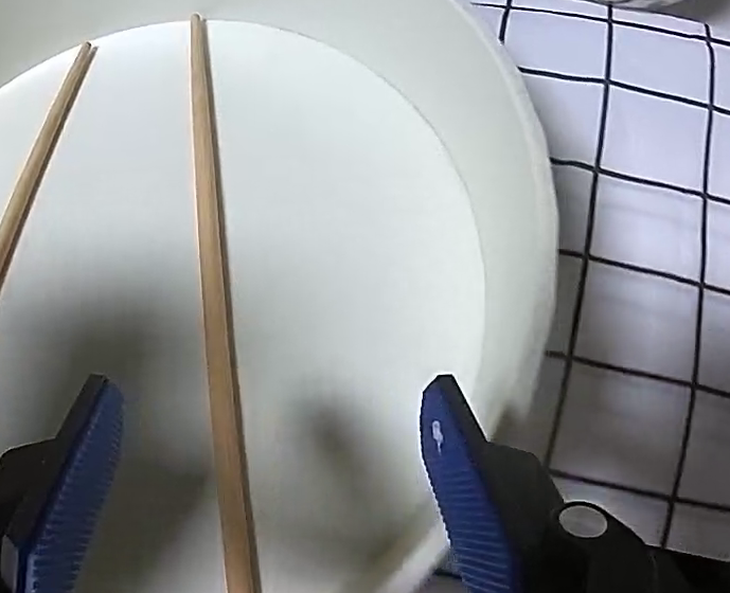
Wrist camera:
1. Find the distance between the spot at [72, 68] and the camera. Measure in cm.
about 25.8 cm
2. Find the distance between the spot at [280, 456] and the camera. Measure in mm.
about 188 mm
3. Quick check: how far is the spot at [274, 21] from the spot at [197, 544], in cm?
about 20.3 cm
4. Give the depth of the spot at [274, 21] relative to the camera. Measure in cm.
about 25.4 cm
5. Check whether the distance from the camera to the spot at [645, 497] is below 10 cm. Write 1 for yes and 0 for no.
0
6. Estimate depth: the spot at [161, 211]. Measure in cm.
about 22.7 cm
